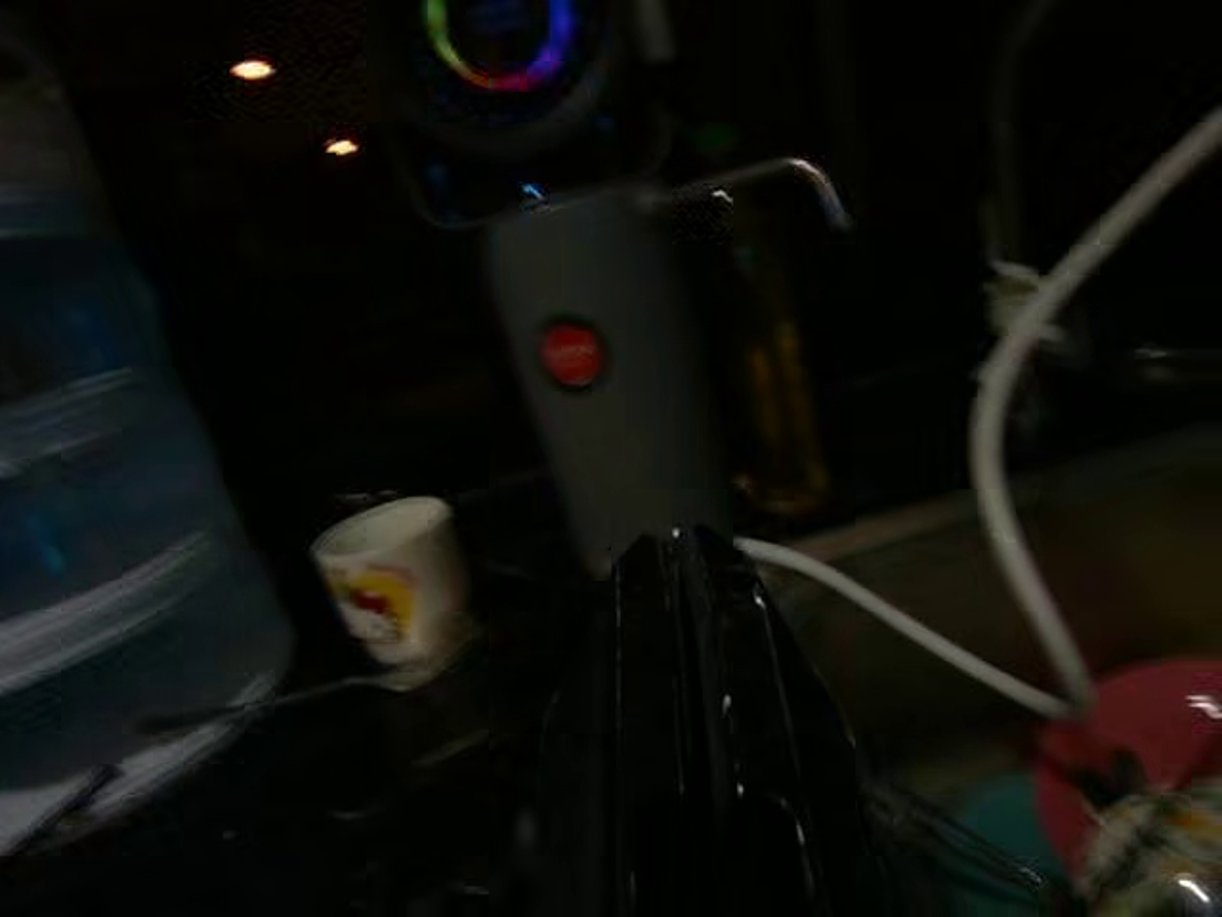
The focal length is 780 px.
Q: Hey, how wide's the small white cup @ (392,564)?
A: Best guess: 7.8 cm.
Q: Estimate depth: the small white cup @ (392,564).
A: The camera is 46.3 cm from the small white cup @ (392,564).
